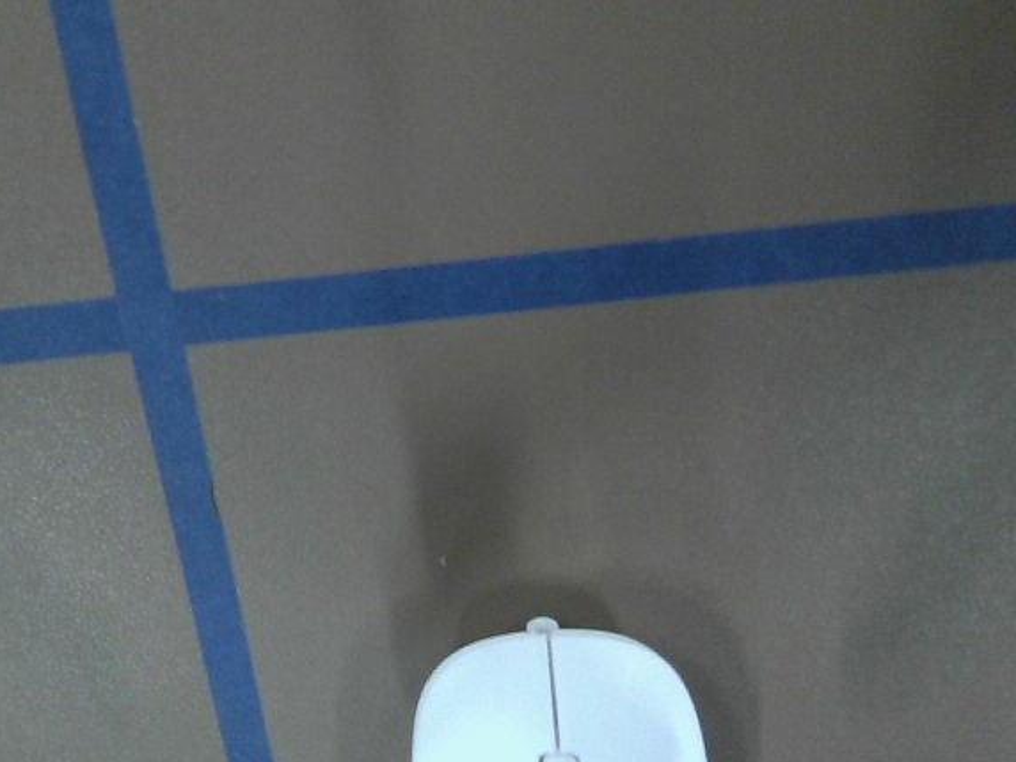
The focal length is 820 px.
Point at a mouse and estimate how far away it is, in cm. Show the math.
Pixel: (560, 738)
Opposite edges: (412, 734), (702, 734)
Apparent size = 702 - 412 = 290 px
Real size ≈ 5.5 cm
Distance from the camera = focal length * real size / apparent size = 820 * 5.5 / 290 = 15.6 cm
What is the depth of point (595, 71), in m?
0.136
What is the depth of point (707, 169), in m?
0.141
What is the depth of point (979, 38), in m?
0.134
